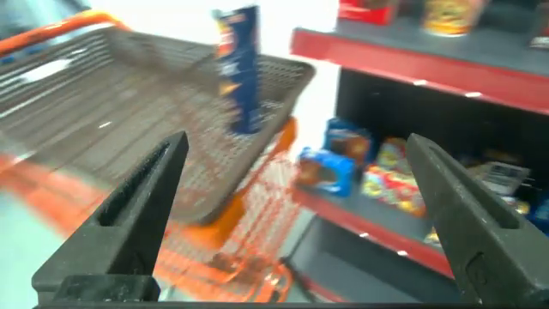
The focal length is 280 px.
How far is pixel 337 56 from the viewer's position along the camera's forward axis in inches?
16.10

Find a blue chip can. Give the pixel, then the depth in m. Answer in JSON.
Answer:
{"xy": [240, 73], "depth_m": 0.384}

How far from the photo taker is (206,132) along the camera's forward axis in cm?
48.0

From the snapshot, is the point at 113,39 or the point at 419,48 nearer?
the point at 419,48

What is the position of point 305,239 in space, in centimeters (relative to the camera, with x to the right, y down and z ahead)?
(11.8, 29.6, 101.0)

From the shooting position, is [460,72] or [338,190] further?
[338,190]

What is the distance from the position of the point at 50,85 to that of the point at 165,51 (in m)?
0.233

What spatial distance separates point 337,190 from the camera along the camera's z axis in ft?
2.108

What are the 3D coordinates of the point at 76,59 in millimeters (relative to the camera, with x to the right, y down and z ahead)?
(-404, -199, 580)

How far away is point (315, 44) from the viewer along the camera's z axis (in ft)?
1.371

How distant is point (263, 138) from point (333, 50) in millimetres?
167

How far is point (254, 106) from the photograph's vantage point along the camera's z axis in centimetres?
42.6

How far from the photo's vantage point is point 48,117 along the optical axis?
524 mm

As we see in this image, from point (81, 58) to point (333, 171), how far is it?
1.908ft

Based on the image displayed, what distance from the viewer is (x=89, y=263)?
0.223ft

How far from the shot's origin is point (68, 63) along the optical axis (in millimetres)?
571

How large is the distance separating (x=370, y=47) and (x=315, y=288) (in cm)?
77.7
